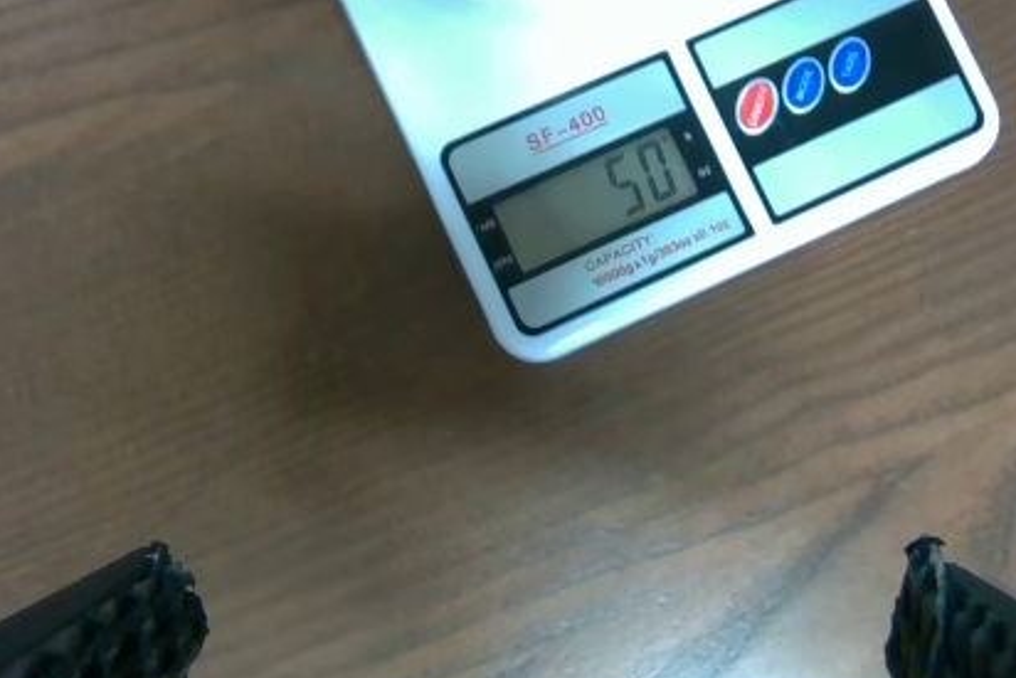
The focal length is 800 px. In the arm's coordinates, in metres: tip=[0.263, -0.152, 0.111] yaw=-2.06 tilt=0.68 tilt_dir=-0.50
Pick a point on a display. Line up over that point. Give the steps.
Display: pixel (605, 200)
Spot straight below the gripper: (545, 551)
Offset right in the image ≈ 0.016 m
Offset up in the image ≈ 0.090 m
Image right, in the arm's axes = (cos(yaw), sin(yaw)) = (cos(-2.06), sin(-2.06)) = (-0.470, -0.883)
Image up, in the arm's axes = (-sin(yaw), cos(yaw)) = (0.883, -0.470)
Move = offset right * image right + offset up * image up = 0.016 * (-0.470, -0.883) + 0.090 * (0.883, -0.470) = (0.072, -0.056) m
New position = tip + move = (0.263, -0.152) + (0.072, -0.056) = (0.335, -0.208) m
Distance to move = sqrt(0.072^2 + (-0.056)^2) = 0.091 m
Lined up before moving (within 0.02 m)? 0.091 >= 0.02, so no
